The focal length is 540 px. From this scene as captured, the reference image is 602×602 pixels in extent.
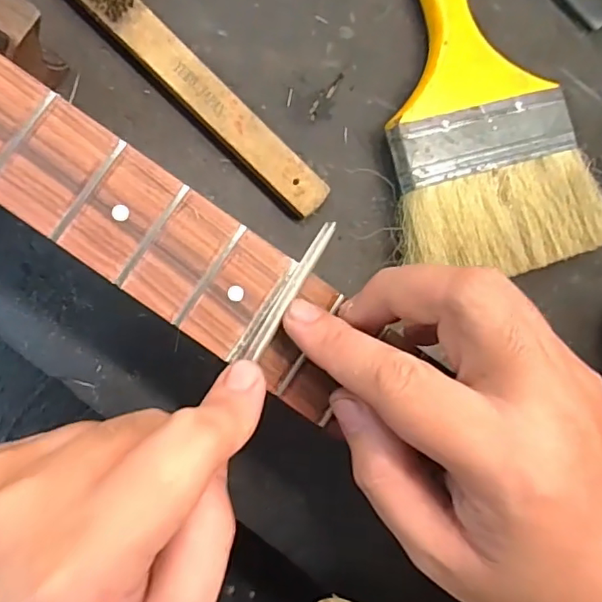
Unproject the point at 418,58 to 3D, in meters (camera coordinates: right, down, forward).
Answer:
(0.062, -0.131, 0.291)

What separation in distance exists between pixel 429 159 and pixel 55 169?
179 millimetres

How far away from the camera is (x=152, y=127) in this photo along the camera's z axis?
0.27m

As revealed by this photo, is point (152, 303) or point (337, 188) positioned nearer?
point (152, 303)

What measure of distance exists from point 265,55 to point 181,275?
0.463ft

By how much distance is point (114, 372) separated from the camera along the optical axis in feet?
0.86

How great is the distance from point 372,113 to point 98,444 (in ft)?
0.71

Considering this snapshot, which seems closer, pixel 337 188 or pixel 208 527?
pixel 208 527

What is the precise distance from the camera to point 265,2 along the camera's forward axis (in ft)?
0.91

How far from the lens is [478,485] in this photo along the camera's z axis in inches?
6.87

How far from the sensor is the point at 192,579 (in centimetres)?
16.8

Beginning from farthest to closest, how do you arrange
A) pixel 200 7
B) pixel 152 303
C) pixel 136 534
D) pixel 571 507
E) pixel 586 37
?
pixel 586 37, pixel 200 7, pixel 152 303, pixel 571 507, pixel 136 534

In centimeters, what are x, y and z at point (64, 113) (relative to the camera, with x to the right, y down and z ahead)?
(-8.9, -7.1, 19.4)

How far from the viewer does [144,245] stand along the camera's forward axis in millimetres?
202

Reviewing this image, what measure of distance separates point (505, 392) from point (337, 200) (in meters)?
0.14

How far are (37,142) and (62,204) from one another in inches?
0.96

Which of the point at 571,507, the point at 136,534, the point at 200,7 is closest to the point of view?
the point at 136,534

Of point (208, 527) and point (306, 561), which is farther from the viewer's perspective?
point (306, 561)

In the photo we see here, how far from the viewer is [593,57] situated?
31.8cm

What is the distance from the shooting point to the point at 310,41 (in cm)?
28.2

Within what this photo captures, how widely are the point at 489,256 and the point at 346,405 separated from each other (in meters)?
0.12

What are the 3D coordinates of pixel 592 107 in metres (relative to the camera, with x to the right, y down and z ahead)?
(0.166, -0.111, 0.317)

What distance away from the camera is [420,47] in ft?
0.95
